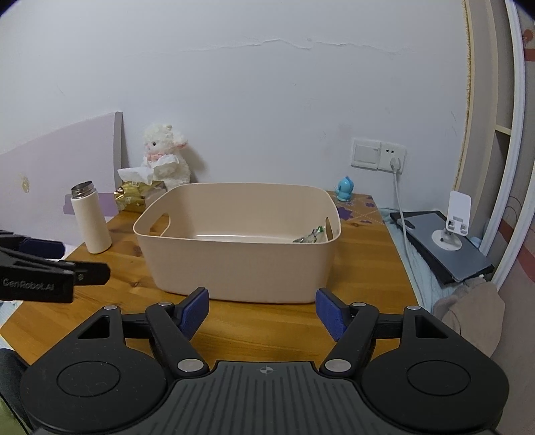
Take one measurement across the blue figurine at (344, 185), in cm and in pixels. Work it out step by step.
Actual size ≈ 7.5 cm
Endpoints: (340, 201), (347, 176)
Size in the image = √((347 − 340)² + (201 − 176)²) = 26 px
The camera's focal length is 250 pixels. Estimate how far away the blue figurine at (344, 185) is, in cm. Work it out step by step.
Distance = focal length × actual size / size in the image = 250 × 7.5 / 26 = 72.1 cm
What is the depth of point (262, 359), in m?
0.286
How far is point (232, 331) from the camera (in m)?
0.325
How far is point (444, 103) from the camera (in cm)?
54.8
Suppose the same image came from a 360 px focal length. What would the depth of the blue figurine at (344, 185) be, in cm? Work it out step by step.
Distance = focal length × actual size / size in the image = 360 × 7.5 / 26 = 103.8 cm
